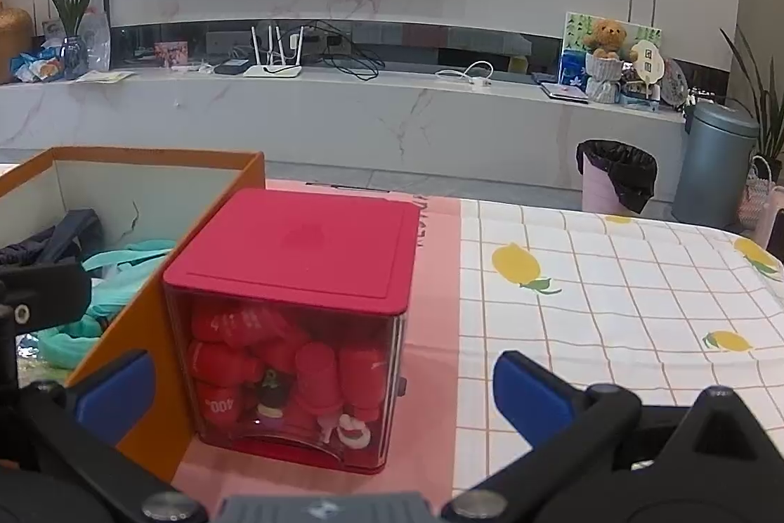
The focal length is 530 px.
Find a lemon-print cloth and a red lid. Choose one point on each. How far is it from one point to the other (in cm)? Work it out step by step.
Lemon-print cloth: pixel (664, 311), depth ≈ 40.0 cm
Red lid: pixel (328, 251), depth ≈ 26.0 cm
Difference across the image ≈ 31.1 cm
Depth difference = 40.0 − 26.0 = 14.0 cm
Total distance = √(difference across the image² + depth difference²) = √(31.1² + 14.0²) = 34.1 cm
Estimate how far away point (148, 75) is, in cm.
187.1
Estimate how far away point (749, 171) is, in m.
1.327
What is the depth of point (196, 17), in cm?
191.3
